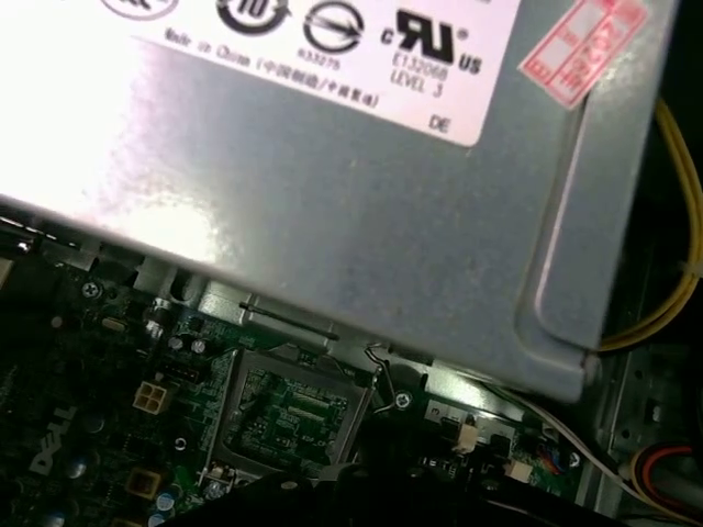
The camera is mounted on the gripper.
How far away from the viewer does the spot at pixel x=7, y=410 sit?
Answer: It's about 6.6 in away.
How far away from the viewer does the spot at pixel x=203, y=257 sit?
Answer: It's about 1.5 in away.
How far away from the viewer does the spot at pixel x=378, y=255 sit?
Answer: It's about 1.6 in away.
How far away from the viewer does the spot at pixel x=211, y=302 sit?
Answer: It's about 7.2 in away.
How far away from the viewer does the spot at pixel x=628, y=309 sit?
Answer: It's about 7.7 in away.
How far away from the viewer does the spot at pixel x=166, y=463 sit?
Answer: It's about 6.6 in away.
